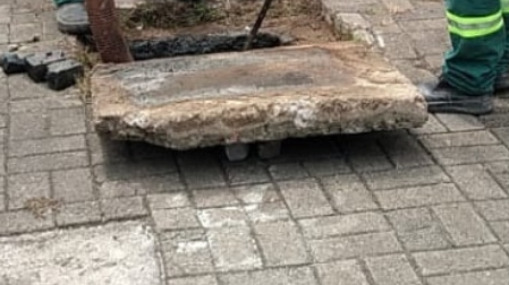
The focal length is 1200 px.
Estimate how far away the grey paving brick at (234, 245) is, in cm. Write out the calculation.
Endpoints: (209, 247), (257, 247)
Physical span ~ 14.1 cm
Span in the image = 257 - 209 = 48 px
Distance = focal length * physical span / span in the image = 1200 * 14.1 / 48 = 352.5 cm
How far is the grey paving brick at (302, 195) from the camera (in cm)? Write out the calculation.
Endpoints: (279, 183), (333, 212)
Physical span ~ 19.5 cm
Span in the image = sqrt((333 - 279)**2 + (212 - 183)**2) = 61 px
Distance = focal length * physical span / span in the image = 1200 * 19.5 / 61 = 383.6 cm
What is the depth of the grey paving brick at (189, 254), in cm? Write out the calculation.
Endpoints: (162, 252), (210, 252)
Physical span ~ 14.0 cm
Span in the image = 210 - 162 = 48 px
Distance = focal length * physical span / span in the image = 1200 * 14.0 / 48 = 350.0 cm
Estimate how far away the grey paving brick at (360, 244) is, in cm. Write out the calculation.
Endpoints: (311, 252), (397, 241)
Physical span ~ 25.6 cm
Span in the image = sqrt((397 - 311)**2 + (252 - 241)**2) = 87 px
Distance = focal length * physical span / span in the image = 1200 * 25.6 / 87 = 353.1 cm
